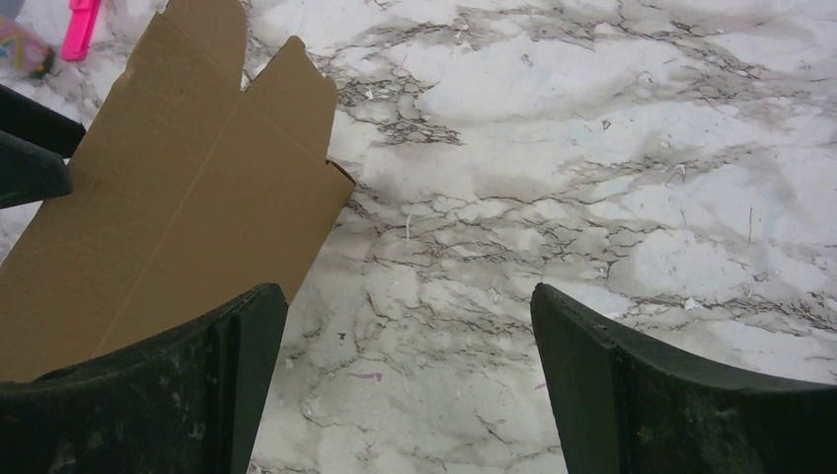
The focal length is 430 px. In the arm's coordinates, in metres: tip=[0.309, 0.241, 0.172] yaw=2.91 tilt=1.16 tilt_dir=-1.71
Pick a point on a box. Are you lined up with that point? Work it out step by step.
Box: pixel (207, 197)
Spot straight below the gripper: (466, 327)
Gap right in the picture ≈ -0.103 m
Gap up in the picture ≈ 0.053 m
Picture right, in the arm's axes = (cos(yaw), sin(yaw)) = (cos(2.91), sin(2.91)) = (-0.973, 0.230)
Picture up, in the arm's axes = (-sin(yaw), cos(yaw)) = (-0.230, -0.973)
Move = gap right × picture right + gap up × picture up = -0.103 × (-0.973, 0.230) + 0.053 × (-0.230, -0.973) = (0.088, -0.075) m
Target = tip + move = (0.309, 0.241) + (0.088, -0.075) = (0.397, 0.166) m
Distance to move = √(0.088² + (-0.075)²) = 0.116 m
Lined up (within 0.02 m)? 0.116 ≥ 0.02, so no
